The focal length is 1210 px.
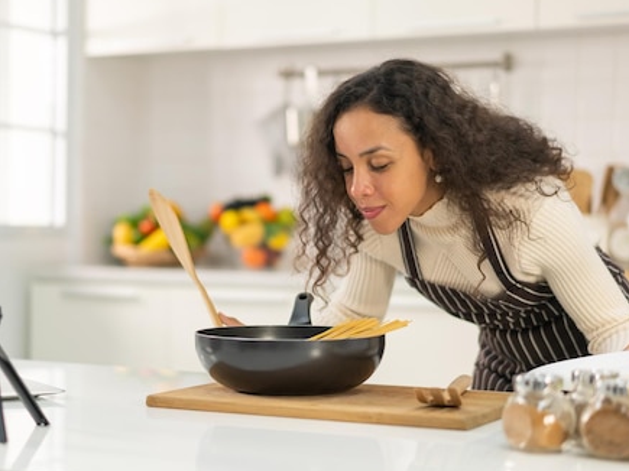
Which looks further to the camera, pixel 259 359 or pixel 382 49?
pixel 382 49

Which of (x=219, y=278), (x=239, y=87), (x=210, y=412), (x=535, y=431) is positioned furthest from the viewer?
(x=239, y=87)

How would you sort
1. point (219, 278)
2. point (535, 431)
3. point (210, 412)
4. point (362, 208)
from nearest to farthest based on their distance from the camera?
1. point (535, 431)
2. point (210, 412)
3. point (362, 208)
4. point (219, 278)

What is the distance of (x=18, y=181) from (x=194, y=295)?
35.8 inches

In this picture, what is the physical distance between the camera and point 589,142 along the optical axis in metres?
4.20

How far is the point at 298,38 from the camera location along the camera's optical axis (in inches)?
168

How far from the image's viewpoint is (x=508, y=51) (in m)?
4.31

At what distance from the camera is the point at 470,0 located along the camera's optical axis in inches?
157

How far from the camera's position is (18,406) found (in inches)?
62.1

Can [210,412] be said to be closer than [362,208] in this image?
Yes

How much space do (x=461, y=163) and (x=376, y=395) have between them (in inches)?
22.4

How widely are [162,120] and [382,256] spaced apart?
2856 millimetres

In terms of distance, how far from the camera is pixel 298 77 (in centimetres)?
464

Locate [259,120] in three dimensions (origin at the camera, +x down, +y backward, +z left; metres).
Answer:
(-0.45, -4.78, 0.22)

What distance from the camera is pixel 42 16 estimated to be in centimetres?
459

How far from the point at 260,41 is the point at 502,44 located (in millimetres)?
855

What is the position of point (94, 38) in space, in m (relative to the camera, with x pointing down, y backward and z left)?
(-0.75, -4.64, 0.84)

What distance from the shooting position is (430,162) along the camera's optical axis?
6.86 ft

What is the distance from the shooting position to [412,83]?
2070 millimetres

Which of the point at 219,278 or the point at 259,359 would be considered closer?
the point at 259,359

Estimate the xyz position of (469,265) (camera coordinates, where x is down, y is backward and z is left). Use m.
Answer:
(0.05, -2.18, -0.28)

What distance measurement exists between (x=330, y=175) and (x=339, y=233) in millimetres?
140

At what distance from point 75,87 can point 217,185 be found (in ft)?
2.22
